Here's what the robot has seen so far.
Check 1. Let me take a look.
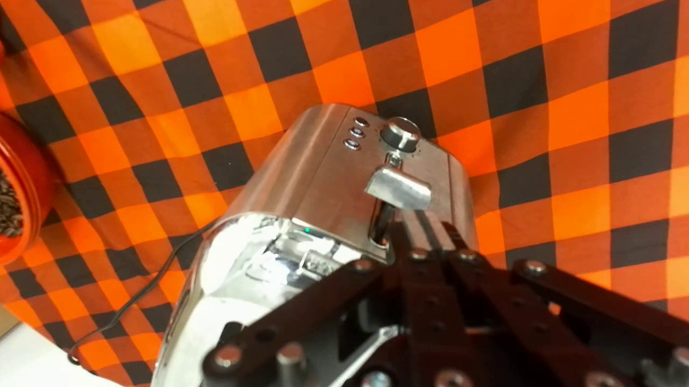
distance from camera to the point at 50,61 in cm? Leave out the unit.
36.0
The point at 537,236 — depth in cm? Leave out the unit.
35.4
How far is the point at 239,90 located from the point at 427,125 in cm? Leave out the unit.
16.4
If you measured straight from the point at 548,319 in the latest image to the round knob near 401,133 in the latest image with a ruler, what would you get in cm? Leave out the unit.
17.8
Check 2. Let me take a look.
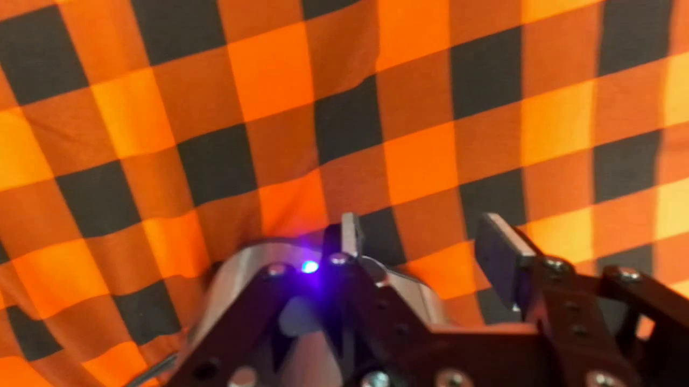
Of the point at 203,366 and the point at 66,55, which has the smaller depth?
point at 203,366
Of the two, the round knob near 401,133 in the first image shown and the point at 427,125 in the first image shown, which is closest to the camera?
round knob near 401,133 in the first image shown
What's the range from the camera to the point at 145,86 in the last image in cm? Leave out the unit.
22.8
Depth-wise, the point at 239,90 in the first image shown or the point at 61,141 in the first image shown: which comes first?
point at 239,90 in the first image shown
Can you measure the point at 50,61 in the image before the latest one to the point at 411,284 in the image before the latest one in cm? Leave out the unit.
41.0
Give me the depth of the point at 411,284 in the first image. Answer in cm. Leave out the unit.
10.6
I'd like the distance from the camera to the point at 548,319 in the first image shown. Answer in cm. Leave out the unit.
9.2
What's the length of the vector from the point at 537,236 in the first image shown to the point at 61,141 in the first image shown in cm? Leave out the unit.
46.8
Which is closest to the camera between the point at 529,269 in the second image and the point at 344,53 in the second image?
point at 529,269 in the second image
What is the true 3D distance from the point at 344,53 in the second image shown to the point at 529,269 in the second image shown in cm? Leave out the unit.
15.9
